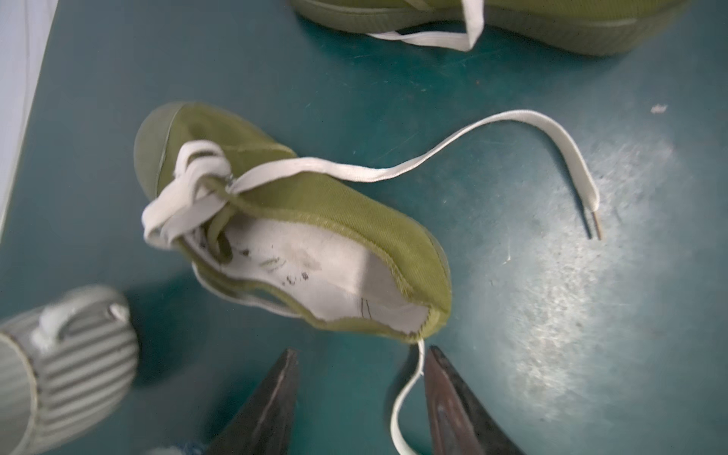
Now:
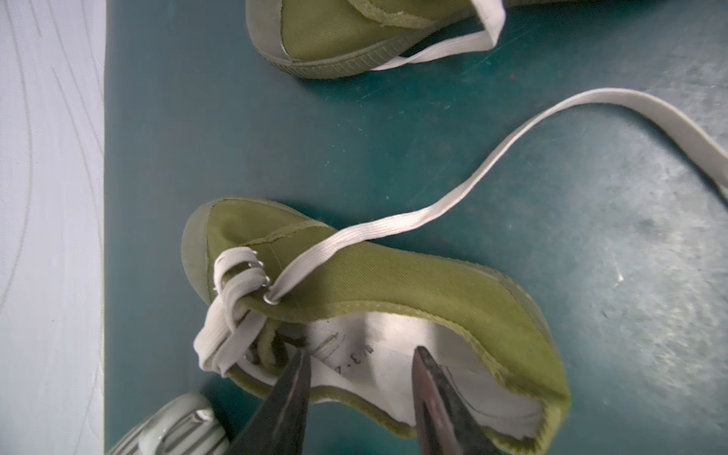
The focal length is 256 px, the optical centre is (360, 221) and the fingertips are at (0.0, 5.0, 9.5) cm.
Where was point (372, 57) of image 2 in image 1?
[373, 21]
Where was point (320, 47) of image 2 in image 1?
out of view
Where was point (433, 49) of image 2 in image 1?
[425, 35]
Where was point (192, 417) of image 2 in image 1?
[105, 311]
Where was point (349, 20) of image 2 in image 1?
out of view
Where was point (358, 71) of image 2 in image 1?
[358, 30]
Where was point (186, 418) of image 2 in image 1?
[98, 309]
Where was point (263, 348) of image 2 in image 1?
[214, 231]
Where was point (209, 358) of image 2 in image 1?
[158, 225]
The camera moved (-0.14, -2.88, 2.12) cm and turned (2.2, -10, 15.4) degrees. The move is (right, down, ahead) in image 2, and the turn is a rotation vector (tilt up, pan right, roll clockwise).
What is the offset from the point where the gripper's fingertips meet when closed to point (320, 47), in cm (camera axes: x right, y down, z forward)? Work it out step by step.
In image 1: out of view, so can't triangulate
Depth ≈ 15.2 cm
Right of the camera ≈ -2.4 cm
Down from the camera ≈ -9.6 cm
Offset = (right, down, depth) - fingertips = (-2.4, -9.6, 15.2) - (0.0, 5.0, 9.5) = (-2.4, -14.6, 5.7) cm
Would closing now pinch that exact spot? no
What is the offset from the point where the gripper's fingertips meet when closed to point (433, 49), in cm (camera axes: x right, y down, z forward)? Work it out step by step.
In image 1: (425, 35)
Lens distortion: small, but non-square pixels can throw off triangulation
Depth ≈ 15.1 cm
Right of the camera ≈ 4.4 cm
Down from the camera ≈ -9.5 cm
Offset = (right, down, depth) - fingertips = (4.4, -9.5, 15.1) - (0.0, 5.0, 9.5) = (4.4, -14.5, 5.6) cm
Would closing now pinch that exact spot? no
